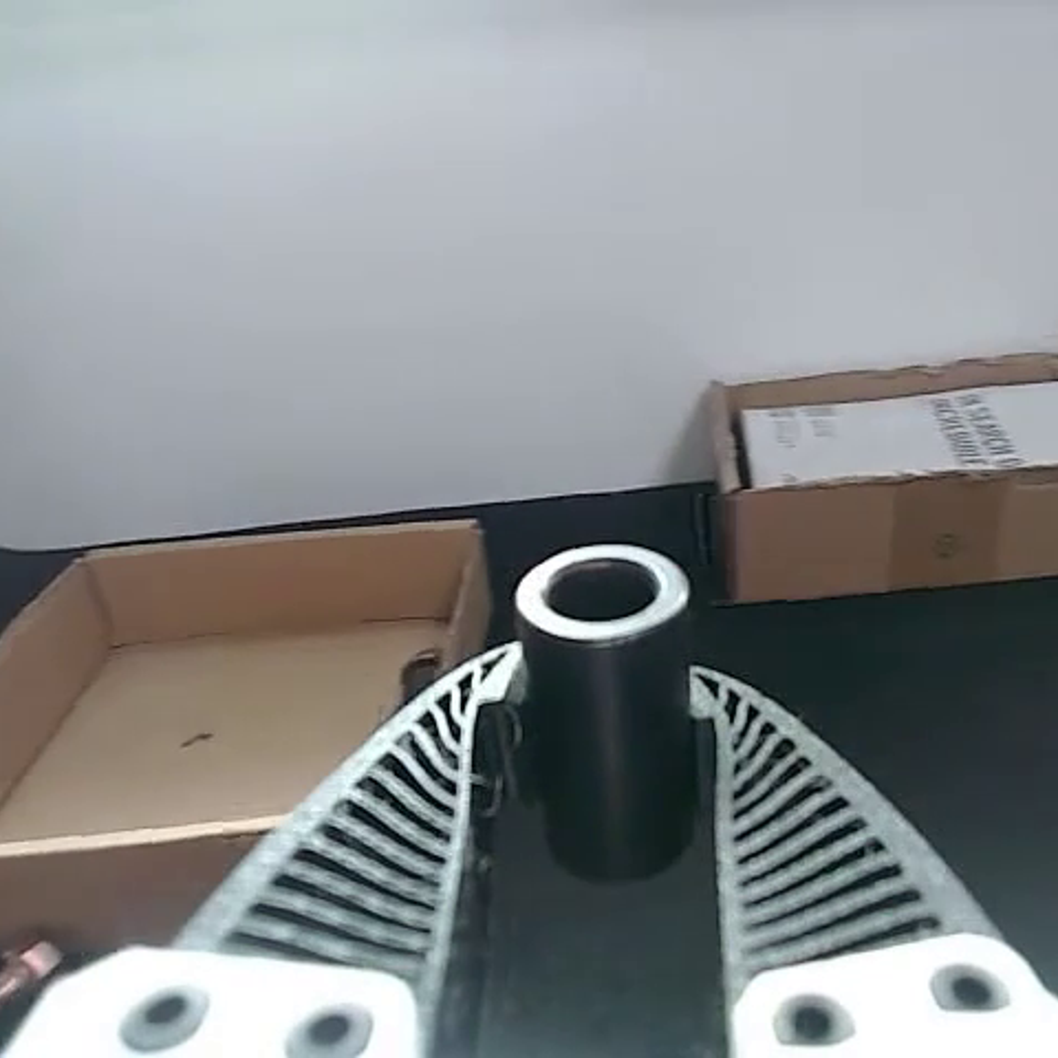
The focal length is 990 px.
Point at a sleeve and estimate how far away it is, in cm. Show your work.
Location: (600, 739)
Edges: (597, 545), (607, 882)
Size in pixels = √((607 - 597)² + (882 - 545)²) = 337 px
Actual size ≈ 4.2 cm
Distance from the camera = focal length · actual size / size in pixels = 990 · 4.2 / 337 = 12.3 cm
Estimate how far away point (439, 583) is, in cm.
40.3
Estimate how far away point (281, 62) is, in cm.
40.1
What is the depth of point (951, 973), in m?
0.079
